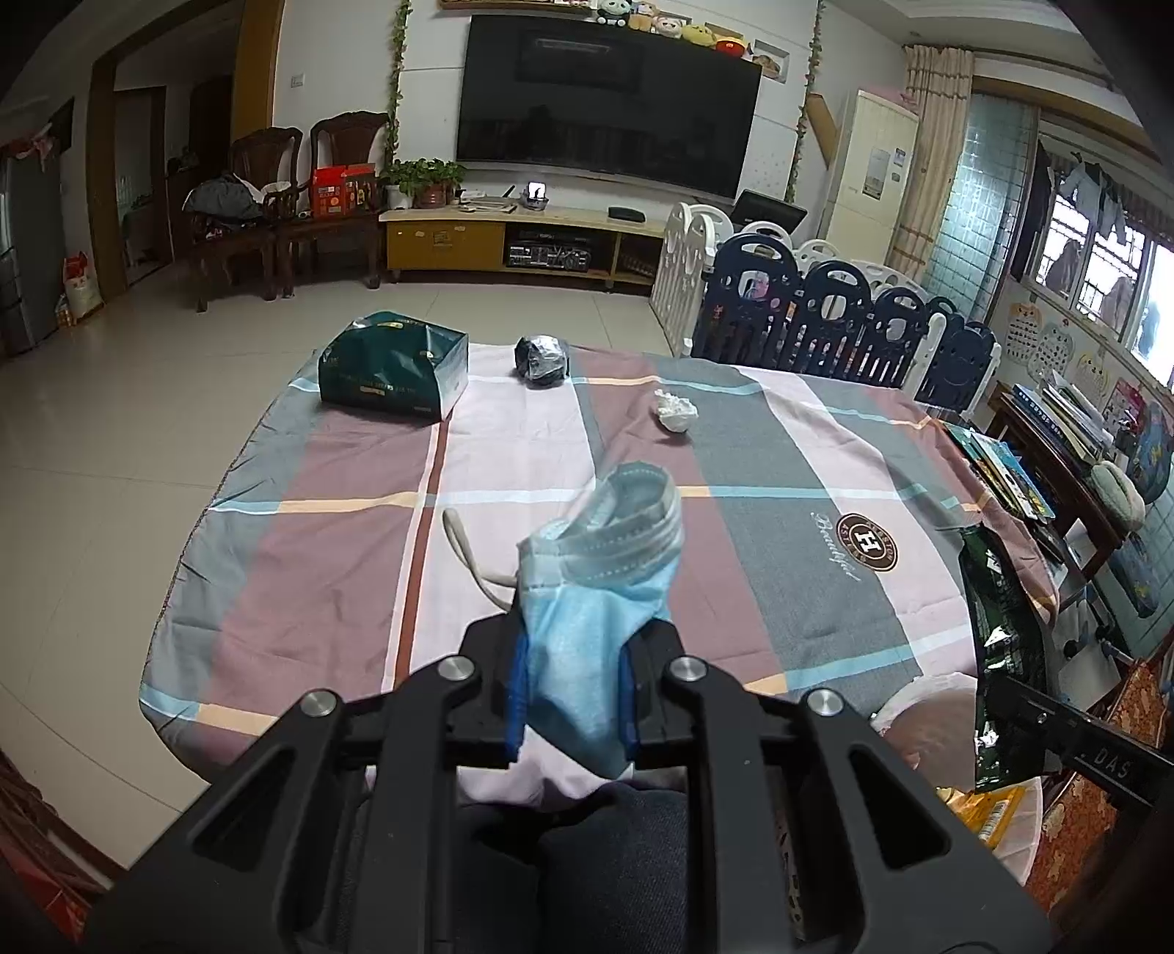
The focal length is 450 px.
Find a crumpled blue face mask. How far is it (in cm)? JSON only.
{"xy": [597, 580], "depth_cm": 10.0}
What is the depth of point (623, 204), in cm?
233.8
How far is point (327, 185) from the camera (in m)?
1.71
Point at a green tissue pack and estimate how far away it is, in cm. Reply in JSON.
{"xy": [391, 367], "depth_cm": 44.0}
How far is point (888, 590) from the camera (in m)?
0.35
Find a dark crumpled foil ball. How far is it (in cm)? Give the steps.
Position in the image: (540, 359)
Edges: (513, 361), (568, 361)
Span in pixels = 568 - 513 = 55 px
Actual span ≈ 6.7 cm
Distance = focal length · actual span / span in pixels = 450 · 6.7 / 55 = 54.8 cm
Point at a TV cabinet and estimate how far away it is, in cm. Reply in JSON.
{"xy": [514, 241], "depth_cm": 210.3}
